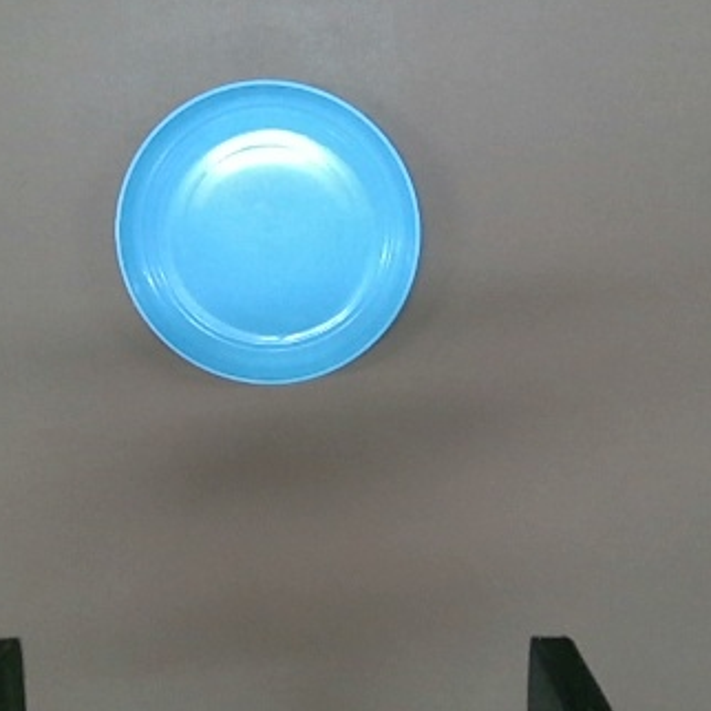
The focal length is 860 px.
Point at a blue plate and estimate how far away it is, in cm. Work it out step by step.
Location: (270, 213)
Edges: (268, 82), (268, 383)
Apparent span = 383 - 82 = 301 px
Real span ≈ 19.6 cm
Depth = focal length * real span / apparent span = 860 * 19.6 / 301 = 56.0 cm
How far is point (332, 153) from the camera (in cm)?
56.3
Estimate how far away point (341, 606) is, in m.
0.641
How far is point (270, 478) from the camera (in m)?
0.618
